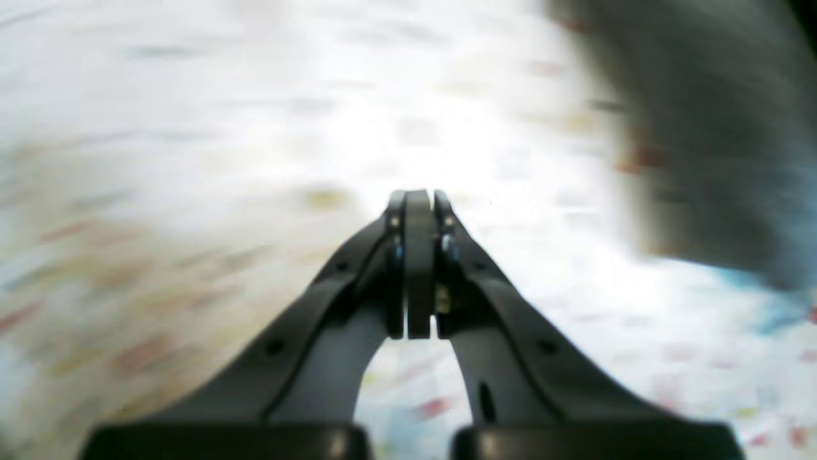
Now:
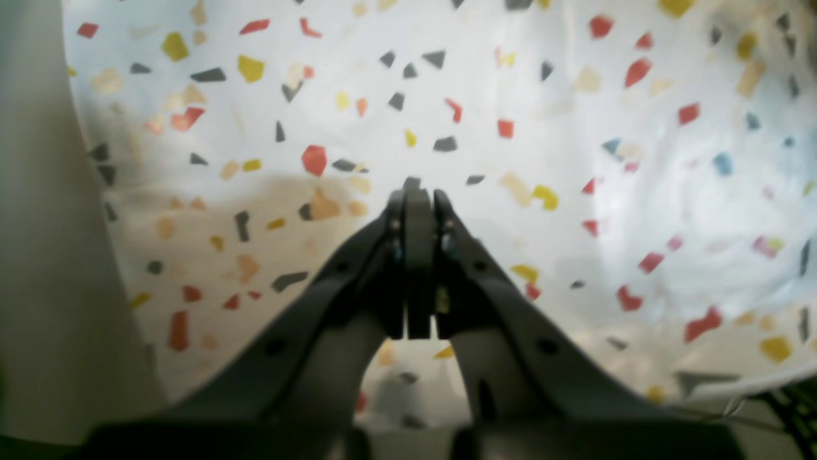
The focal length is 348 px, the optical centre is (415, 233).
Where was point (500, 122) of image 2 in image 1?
hidden
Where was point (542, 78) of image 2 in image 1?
hidden
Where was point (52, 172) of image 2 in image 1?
out of view
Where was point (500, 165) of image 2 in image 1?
hidden
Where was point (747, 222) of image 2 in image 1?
hidden
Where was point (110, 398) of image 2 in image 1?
out of view
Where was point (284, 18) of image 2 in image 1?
[100, 220]
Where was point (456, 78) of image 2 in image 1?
[270, 271]
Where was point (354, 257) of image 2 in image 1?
on the gripper
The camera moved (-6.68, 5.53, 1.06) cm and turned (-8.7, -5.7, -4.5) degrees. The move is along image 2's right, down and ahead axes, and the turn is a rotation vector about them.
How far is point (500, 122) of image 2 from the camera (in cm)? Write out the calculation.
In image 1: hidden, so can't triangulate
Estimated depth ~ 15.0 cm
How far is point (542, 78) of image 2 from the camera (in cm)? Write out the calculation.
In image 1: hidden, so can't triangulate
Estimated depth ~ 14.5 cm
